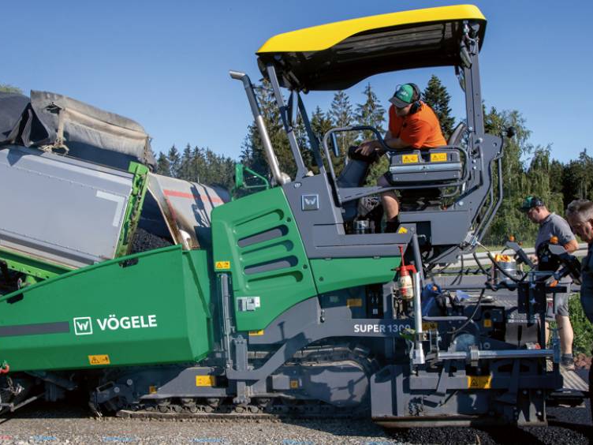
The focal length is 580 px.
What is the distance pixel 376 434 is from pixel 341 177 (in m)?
2.11

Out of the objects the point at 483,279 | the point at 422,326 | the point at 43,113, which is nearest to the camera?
the point at 422,326

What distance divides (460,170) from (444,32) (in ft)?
3.54

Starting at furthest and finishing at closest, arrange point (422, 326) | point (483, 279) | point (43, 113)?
point (483, 279) > point (43, 113) > point (422, 326)

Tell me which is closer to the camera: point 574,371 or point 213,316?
point 213,316

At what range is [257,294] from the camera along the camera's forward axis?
4.62 metres

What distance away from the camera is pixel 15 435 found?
4886mm

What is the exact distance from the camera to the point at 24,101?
5.46 metres

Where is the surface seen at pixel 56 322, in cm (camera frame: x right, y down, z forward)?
(-194, 81, 476)

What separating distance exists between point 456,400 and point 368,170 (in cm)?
200

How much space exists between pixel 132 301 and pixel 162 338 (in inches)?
14.9

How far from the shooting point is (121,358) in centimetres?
474

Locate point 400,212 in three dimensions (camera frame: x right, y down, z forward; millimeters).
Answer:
(834, -79, 4656)

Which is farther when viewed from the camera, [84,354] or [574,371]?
[574,371]

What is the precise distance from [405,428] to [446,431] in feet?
1.06

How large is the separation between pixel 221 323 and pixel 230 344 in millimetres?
185

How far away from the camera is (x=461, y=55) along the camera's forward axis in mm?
4523

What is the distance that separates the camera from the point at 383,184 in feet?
15.3

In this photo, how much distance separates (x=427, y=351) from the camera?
4456 mm

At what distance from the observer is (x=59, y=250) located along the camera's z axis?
4.96 meters

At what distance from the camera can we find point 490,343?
14.9 feet

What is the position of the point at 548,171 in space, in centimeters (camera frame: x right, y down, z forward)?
(1437, -290, 3283)

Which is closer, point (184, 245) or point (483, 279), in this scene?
point (184, 245)
